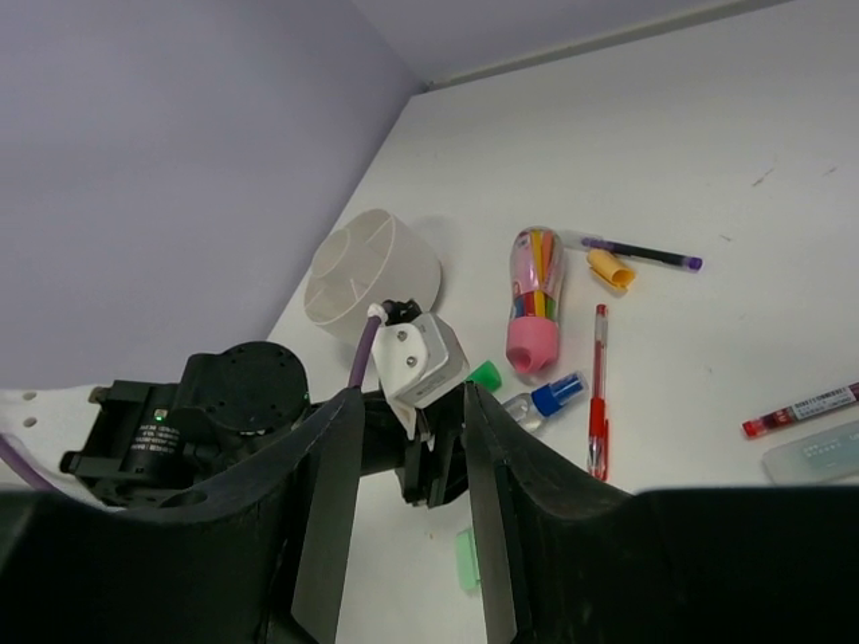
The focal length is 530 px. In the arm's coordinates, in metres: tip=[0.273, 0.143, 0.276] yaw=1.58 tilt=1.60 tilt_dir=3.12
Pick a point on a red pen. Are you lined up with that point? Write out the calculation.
Red pen: at (597, 430)
Where the gripper would land if lowered vertically: (717, 592)
Offset right in the picture ≈ -0.041 m
Offset up in the picture ≈ 0.116 m
Picture right, in the arm's axes = (cos(yaw), sin(yaw)) = (cos(1.58), sin(1.58)) = (-0.009, 1.000)
Picture up, in the arm's axes = (-sin(yaw), cos(yaw)) = (-1.000, -0.009)
Move = offset right × picture right + offset up × picture up = -0.041 × (-0.009, 1.000) + 0.116 × (-1.000, -0.009) = (-0.116, -0.042) m
Target = tip + move = (0.273, 0.143) + (-0.116, -0.042) = (0.157, 0.101) m
Distance to move = √((-0.116)² + (-0.042)²) = 0.123 m
Lined up (within 0.02 m)? 0.123 ≥ 0.02, so no
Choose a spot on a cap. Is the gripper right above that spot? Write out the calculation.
Cap: at (550, 399)
Where the gripper would land if lowered vertically: (717, 592)
Offset right in the picture ≈ -0.065 m
Offset up in the picture ≈ 0.145 m
Picture right, in the arm's axes = (cos(yaw), sin(yaw)) = (cos(1.58), sin(1.58)) = (-0.009, 1.000)
Picture up, in the arm's axes = (-sin(yaw), cos(yaw)) = (-1.000, -0.009)
Move = offset right × picture right + offset up × picture up = -0.065 × (-0.009, 1.000) + 0.145 × (-1.000, -0.009) = (-0.144, -0.066) m
Target = tip + move = (0.273, 0.143) + (-0.144, -0.066) = (0.129, 0.077) m
Distance to move = √((-0.144)² + (-0.066)²) = 0.158 m
Lined up (within 0.02 m)? 0.158 ≥ 0.02, so no
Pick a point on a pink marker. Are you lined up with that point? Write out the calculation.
Pink marker: at (538, 248)
Where the gripper would land if lowered vertically: (717, 592)
Offset right in the picture ≈ -0.036 m
Offset up in the picture ≈ 0.274 m
Picture right, in the arm's axes = (cos(yaw), sin(yaw)) = (cos(1.58), sin(1.58)) = (-0.009, 1.000)
Picture up, in the arm's axes = (-sin(yaw), cos(yaw)) = (-1.000, -0.009)
Move = offset right × picture right + offset up × picture up = -0.036 × (-0.009, 1.000) + 0.274 × (-1.000, -0.009) = (-0.274, -0.038) m
Target = tip + move = (0.273, 0.143) + (-0.274, -0.038) = (-0.001, 0.105) m
Distance to move = √((-0.274)² + (-0.038)²) = 0.277 m
Lined up (within 0.02 m)? 0.277 ≥ 0.02, so no
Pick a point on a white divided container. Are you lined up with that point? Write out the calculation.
White divided container: at (373, 260)
Where the gripper would land if lowered vertically: (717, 592)
Offset right in the picture ≈ -0.199 m
Offset up in the picture ≈ 0.342 m
Picture right, in the arm's axes = (cos(yaw), sin(yaw)) = (cos(1.58), sin(1.58)) = (-0.009, 1.000)
Picture up, in the arm's axes = (-sin(yaw), cos(yaw)) = (-1.000, -0.009)
Move = offset right × picture right + offset up × picture up = -0.199 × (-0.009, 1.000) + 0.342 × (-1.000, -0.009) = (-0.340, -0.202) m
Target = tip + move = (0.273, 0.143) + (-0.340, -0.202) = (-0.067, -0.059) m
Distance to move = √((-0.340)² + (-0.202)²) = 0.395 m
Lined up (within 0.02 m)? 0.395 ≥ 0.02, so no
